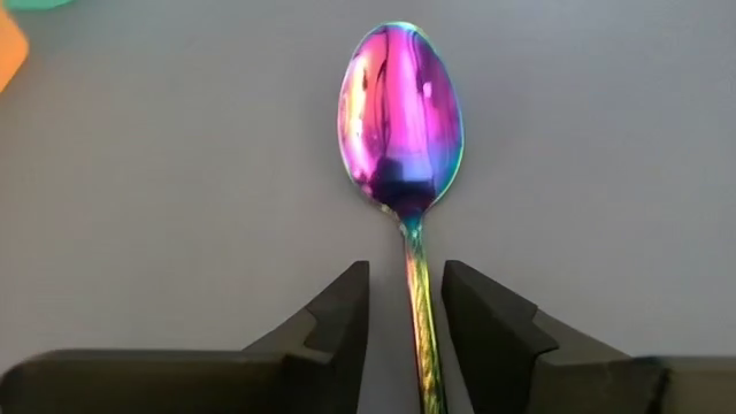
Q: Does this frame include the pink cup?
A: No.
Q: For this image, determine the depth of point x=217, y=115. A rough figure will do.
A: Depth: 13 centimeters.
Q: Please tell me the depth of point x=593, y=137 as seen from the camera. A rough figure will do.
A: About 12 centimeters from the camera.
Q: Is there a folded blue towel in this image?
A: No.
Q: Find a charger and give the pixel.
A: This photo doesn't show any charger.
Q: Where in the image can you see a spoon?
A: x=403, y=120
